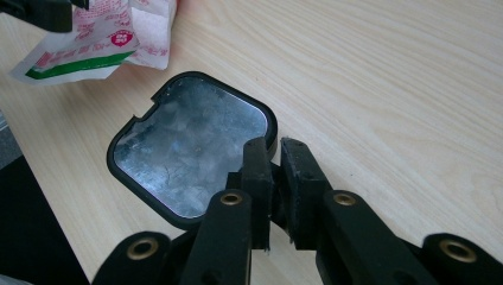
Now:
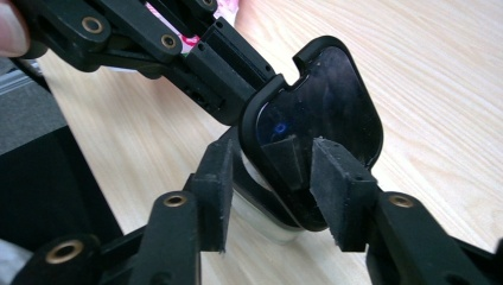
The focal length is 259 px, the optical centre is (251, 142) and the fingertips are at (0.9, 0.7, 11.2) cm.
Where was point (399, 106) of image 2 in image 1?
[361, 72]
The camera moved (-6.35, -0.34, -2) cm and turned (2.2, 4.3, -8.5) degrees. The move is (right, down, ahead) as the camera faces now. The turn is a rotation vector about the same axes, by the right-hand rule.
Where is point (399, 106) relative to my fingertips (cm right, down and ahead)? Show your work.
Match in image 1: (361, 72)
Lens distortion: small
With the camera's turn undone = (361, 72) rotated by (-2.2, -4.3, 8.5) degrees = (346, 99)
Disparity in x = 346 - 399 = -53 px
Pixels from centre = 346 - 251 = 95 px
Depth = (focal length * move right - pixels from centre * move ahead) / disparity = (259 * (-6.35) - 95 * (-2)) / (-53) = (-1644.65 - (-190)) / (-53) = -1454.65 / (-53) = 27.4 cm
Right of the camera = (x - centre x) * depth / focal length = (399 - 251) * 27.4 / 259 = 15.7 cm
Down from the camera = (y - centre y) * depth / focal length = (106 - 142) * 27.4 / 259 = -3.8 cm
Offset = (right, down, depth) - fingertips = (15.7, -3.8, 27.4) - (0.9, 0.7, 11.2) = (14.8, -4.5, 16.2) cm
Would the fingertips close on that exact spot? no
